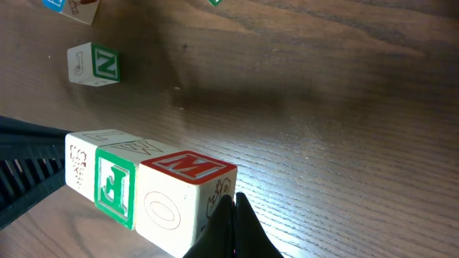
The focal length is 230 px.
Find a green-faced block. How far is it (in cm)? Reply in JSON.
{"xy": [105, 56], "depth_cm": 20.5}
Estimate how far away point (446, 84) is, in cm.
13.1
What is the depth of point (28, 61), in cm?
27.0
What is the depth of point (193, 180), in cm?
8.5
